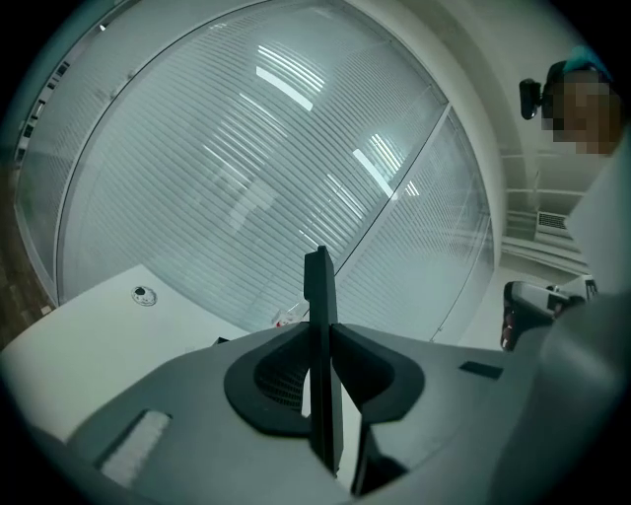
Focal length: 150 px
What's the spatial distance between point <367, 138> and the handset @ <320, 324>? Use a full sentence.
Going straight from point <367, 138> to the handset @ <320, 324> covers 57.7 centimeters.
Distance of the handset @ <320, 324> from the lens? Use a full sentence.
The handset @ <320, 324> is at a depth of 10.6 centimeters.
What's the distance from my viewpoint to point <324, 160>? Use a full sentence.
In this image, the depth of point <324, 160> is roughly 40.8 centimeters.
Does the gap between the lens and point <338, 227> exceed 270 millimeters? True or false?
true
